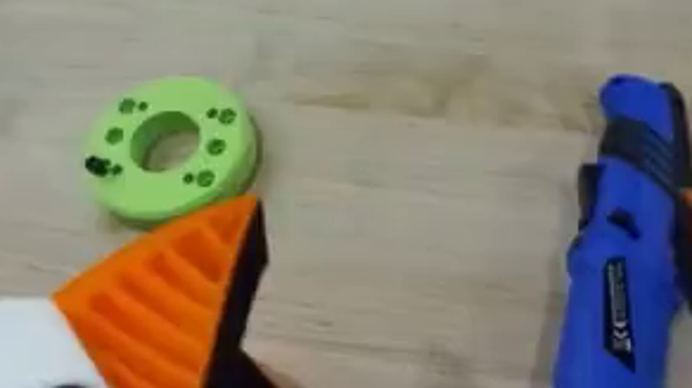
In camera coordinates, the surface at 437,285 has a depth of 430 mm.
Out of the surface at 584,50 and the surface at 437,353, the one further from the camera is the surface at 584,50.
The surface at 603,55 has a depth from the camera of 473 mm.
